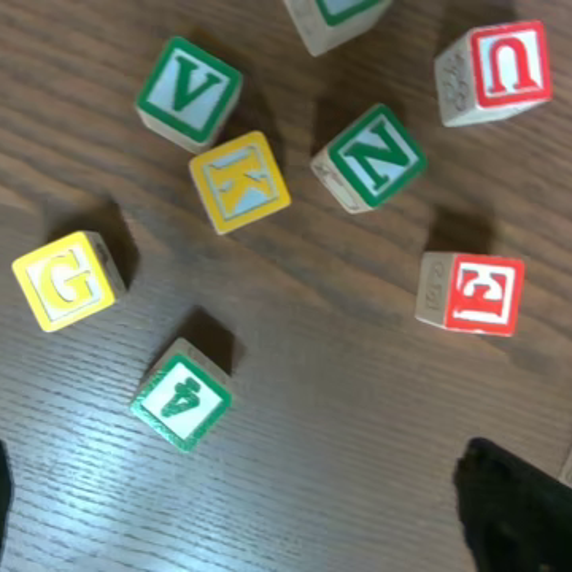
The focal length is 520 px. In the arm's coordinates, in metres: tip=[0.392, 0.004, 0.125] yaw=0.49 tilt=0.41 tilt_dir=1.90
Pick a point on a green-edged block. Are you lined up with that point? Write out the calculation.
Green-edged block: at (181, 404)
Where the gripper would land: (207, 353)
Gap right in the image ~ -0.011 m
Gap up in the image ~ -0.017 m
Image right, in the arm's axes = (cos(yaw), sin(yaw)) = (cos(0.49), sin(0.49)) = (0.882, 0.471)
Image up, in the arm's axes = (-sin(yaw), cos(yaw)) = (-0.471, 0.882)
Move = gap right * image right + gap up * image up = -0.011 * (0.882, 0.471) + (-0.017) * (-0.471, 0.882) = (-0.002, -0.020) m
Target = tip + move = (0.392, 0.004) + (-0.002, -0.020) = (0.390, -0.016) m
Length of the move = sqrt((-0.002)**2 + (-0.020)**2) = 0.02010 m
Lined up (within 0.02 m)? 0.02010 >= 0.02, so no
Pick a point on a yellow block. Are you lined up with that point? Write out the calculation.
Yellow block: at (234, 172)
Where the gripper would land: (207, 353)
Gap right in the image ~ 0.009 m
Gap up in the image ~ 0.071 m
Image right, in the arm's axes = (cos(yaw), sin(yaw)) = (cos(0.49), sin(0.49)) = (0.882, 0.471)
Image up, in the arm's axes = (-sin(yaw), cos(yaw)) = (-0.471, 0.882)
Move = gap right * image right + gap up * image up = 0.009 * (0.882, 0.471) + 0.071 * (-0.471, 0.882) = (-0.026, 0.067) m
Target = tip + move = (0.392, 0.004) + (-0.026, 0.067) = (0.366, 0.071) m
Length of the move = sqrt((-0.026)**2 + 0.067**2) = 0.072 m
Lined up (within 0.02 m)? 0.072 >= 0.02, so no
